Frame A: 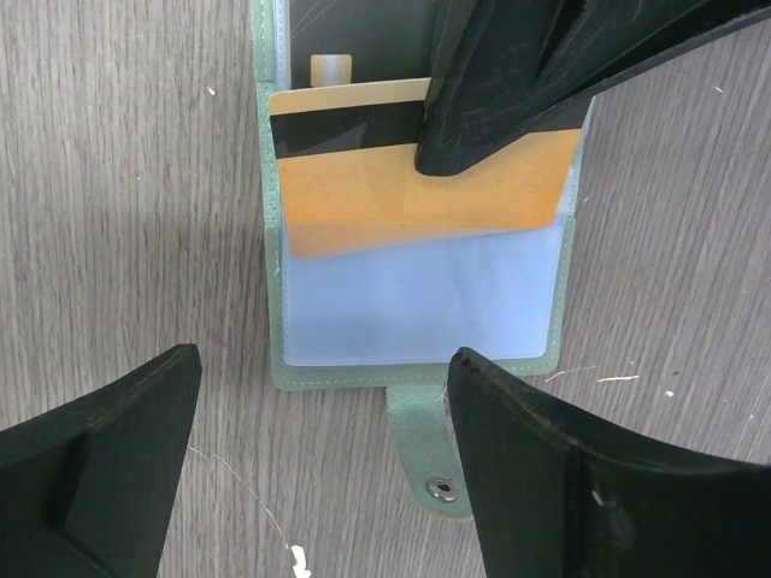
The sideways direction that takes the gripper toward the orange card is right.
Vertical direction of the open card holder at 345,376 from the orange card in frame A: down
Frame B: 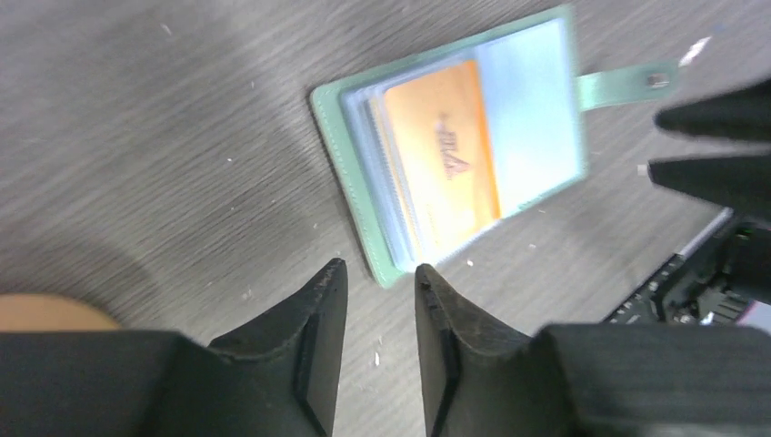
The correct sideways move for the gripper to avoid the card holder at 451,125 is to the left.
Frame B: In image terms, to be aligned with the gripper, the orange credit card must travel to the left.
